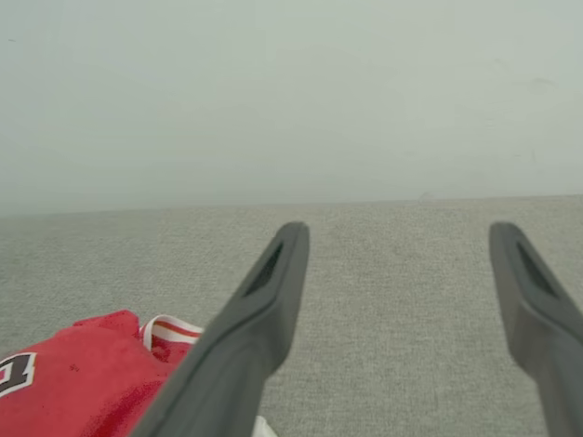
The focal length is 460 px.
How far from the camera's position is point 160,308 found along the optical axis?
353 mm

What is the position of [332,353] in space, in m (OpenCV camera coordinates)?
(0.025, 0.083, 0.282)

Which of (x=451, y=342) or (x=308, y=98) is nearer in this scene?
(x=451, y=342)

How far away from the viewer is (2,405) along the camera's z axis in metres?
0.209

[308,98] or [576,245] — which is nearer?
[576,245]

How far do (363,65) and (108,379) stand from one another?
45.0cm

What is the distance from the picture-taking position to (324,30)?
536 mm

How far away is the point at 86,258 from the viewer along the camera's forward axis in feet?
1.428

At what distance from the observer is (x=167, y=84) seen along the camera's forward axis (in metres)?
0.615

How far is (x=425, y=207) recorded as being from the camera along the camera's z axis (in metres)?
0.429

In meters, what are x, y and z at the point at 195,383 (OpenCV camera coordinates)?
(-0.014, 0.025, 0.073)

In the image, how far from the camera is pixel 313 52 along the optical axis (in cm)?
55.3

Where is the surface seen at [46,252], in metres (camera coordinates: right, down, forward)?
(-0.218, 0.030, 0.463)

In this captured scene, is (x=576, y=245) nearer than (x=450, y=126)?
Yes

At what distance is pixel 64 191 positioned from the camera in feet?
2.426

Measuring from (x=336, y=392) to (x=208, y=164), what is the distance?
462 mm

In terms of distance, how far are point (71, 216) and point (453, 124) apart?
458 mm

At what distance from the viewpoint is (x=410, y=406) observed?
241 millimetres

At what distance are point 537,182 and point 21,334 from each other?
0.581 m

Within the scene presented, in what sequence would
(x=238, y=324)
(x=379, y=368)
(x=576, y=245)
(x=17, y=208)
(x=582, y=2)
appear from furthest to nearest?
(x=17, y=208) → (x=582, y=2) → (x=576, y=245) → (x=379, y=368) → (x=238, y=324)

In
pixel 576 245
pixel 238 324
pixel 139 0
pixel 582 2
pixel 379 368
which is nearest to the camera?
pixel 238 324

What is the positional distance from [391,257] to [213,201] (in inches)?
15.31

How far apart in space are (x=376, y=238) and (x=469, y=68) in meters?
0.278
